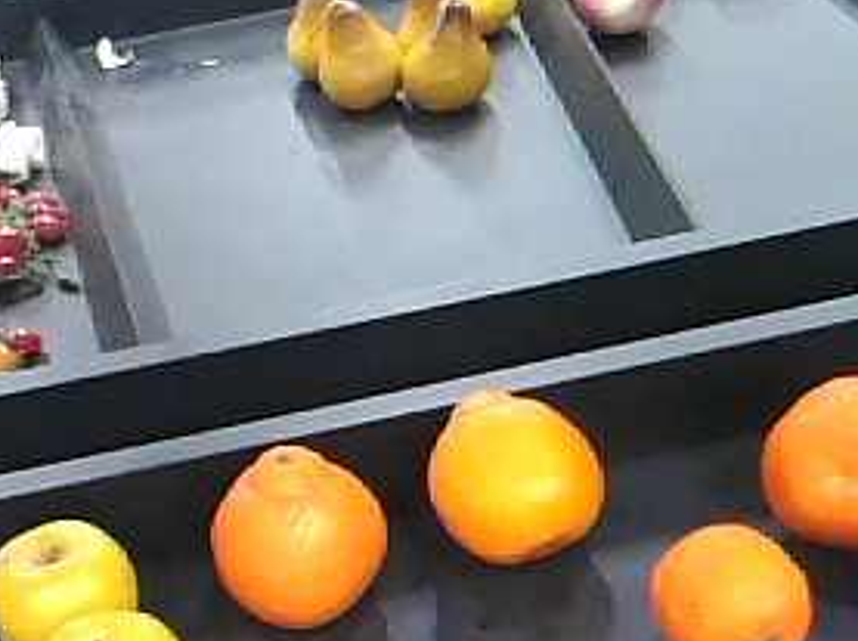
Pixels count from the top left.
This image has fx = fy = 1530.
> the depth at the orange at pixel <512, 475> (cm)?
79.1 centimetres
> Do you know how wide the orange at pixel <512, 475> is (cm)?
9.2 centimetres
